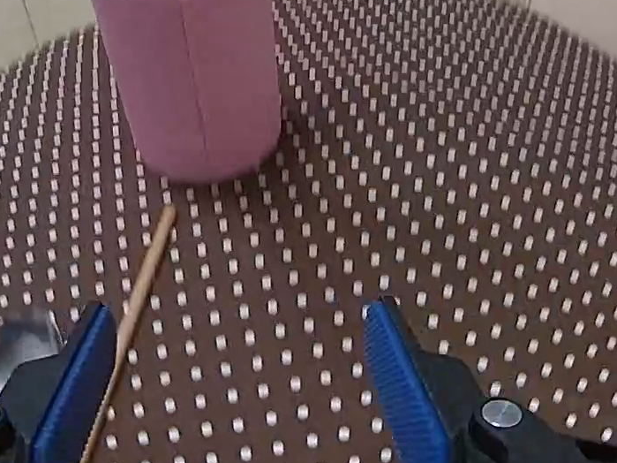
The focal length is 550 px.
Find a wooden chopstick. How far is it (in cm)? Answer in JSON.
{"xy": [165, 222], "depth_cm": 24.8}
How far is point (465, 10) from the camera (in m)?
0.366
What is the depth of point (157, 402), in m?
0.190
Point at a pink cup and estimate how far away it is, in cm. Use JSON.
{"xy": [190, 47], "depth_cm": 21.3}
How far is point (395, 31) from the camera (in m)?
0.351
